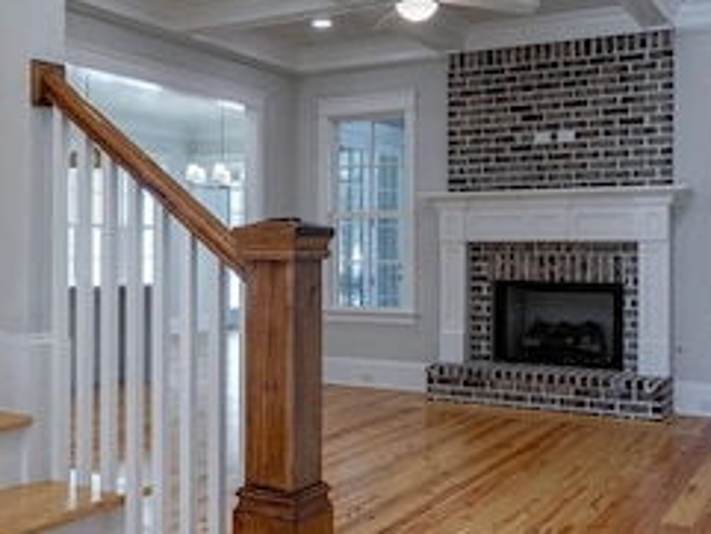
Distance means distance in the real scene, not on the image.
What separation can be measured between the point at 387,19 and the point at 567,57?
6.89 ft

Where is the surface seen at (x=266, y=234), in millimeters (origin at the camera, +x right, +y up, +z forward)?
(-201, 73, 2054)

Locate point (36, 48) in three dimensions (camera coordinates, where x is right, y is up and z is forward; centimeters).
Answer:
(-89, 61, 253)

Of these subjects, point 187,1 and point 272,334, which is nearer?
point 272,334

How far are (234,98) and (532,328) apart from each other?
3.11m

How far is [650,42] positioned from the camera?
7140mm

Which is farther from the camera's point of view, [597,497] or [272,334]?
[597,497]

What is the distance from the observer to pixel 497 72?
764cm

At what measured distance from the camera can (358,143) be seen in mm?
8509

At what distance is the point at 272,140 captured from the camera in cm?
829

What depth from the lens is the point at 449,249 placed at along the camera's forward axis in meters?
7.74

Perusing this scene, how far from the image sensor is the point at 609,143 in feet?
23.9

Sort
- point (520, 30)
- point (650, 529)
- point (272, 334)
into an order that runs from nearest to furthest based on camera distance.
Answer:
point (272, 334) < point (650, 529) < point (520, 30)

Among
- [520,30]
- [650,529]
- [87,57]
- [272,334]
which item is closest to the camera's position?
[272,334]

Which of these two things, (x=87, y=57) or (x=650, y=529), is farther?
(x=87, y=57)

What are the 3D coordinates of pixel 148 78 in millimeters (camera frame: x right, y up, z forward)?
(-1580, 1436, 6950)

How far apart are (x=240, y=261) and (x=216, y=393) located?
321mm

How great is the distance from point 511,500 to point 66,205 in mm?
2941

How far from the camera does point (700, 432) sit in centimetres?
642

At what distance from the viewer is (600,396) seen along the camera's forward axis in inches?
271

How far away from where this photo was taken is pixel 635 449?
586 centimetres

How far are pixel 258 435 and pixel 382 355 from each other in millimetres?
6165

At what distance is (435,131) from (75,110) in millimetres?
5789
